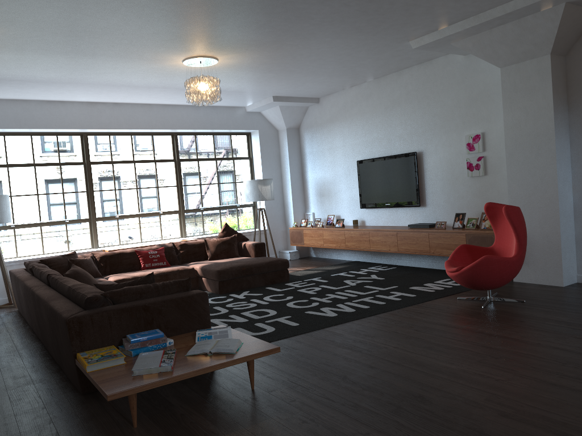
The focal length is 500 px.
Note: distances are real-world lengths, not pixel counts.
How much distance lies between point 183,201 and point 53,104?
8.82ft

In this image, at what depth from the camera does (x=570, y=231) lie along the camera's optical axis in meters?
5.64

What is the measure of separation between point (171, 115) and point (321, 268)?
12.2ft

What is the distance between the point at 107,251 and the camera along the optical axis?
785cm

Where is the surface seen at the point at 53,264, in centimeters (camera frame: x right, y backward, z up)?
(-311, -660, -61)

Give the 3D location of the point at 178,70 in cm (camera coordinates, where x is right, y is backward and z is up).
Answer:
(-147, -655, 192)

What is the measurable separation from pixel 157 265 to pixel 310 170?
145 inches

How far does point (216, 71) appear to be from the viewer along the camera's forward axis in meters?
6.76

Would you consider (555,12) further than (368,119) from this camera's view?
No

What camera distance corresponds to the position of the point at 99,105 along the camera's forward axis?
26.7 ft

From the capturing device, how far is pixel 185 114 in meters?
8.94

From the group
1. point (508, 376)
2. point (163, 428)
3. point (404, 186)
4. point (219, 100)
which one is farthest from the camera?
point (404, 186)

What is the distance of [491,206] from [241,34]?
10.6 ft

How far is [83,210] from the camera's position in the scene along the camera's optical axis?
8.30 metres

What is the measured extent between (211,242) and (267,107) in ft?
9.50

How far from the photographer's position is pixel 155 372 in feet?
9.78

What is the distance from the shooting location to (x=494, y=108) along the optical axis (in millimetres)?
6377

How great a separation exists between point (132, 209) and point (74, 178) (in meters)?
1.06

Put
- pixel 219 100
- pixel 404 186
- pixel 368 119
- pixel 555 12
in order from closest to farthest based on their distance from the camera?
pixel 555 12, pixel 219 100, pixel 404 186, pixel 368 119

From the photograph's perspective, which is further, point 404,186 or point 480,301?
point 404,186

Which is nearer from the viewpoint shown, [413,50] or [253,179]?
[413,50]

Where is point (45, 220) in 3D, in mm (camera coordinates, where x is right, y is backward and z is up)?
(-3887, -7988, -41)

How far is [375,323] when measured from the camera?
4669 mm
